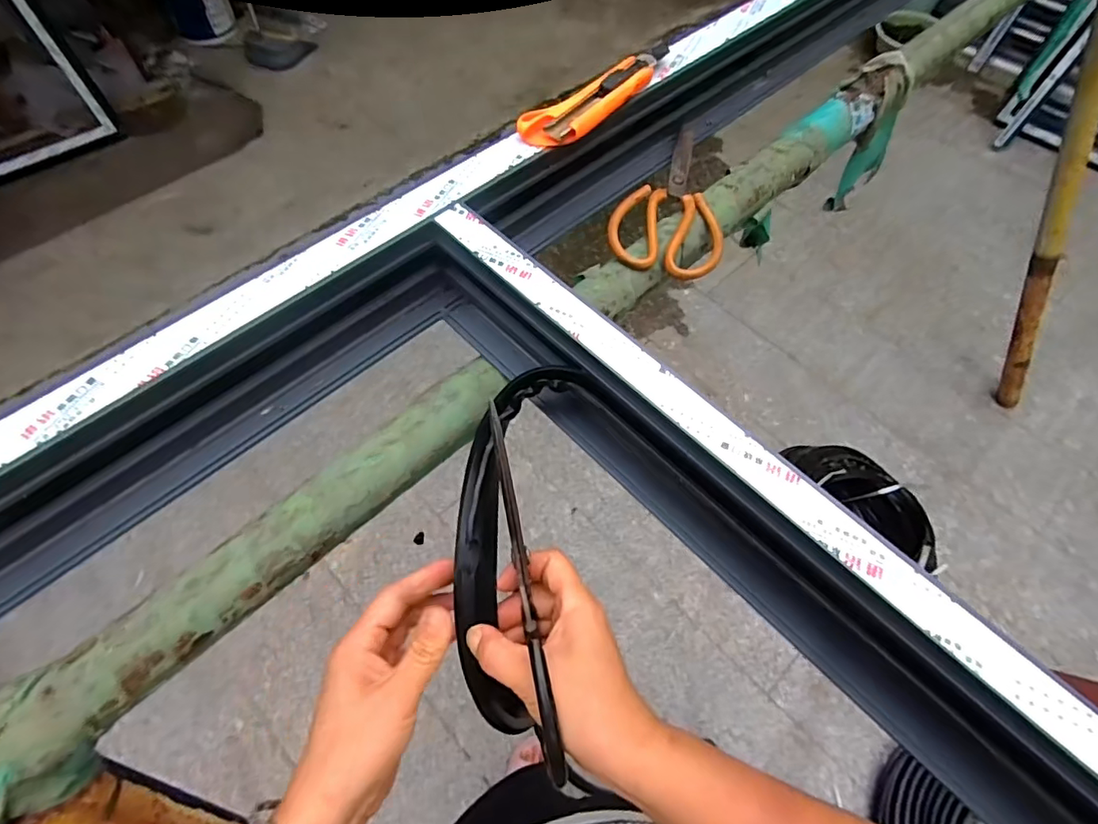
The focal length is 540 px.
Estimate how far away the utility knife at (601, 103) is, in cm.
46.3
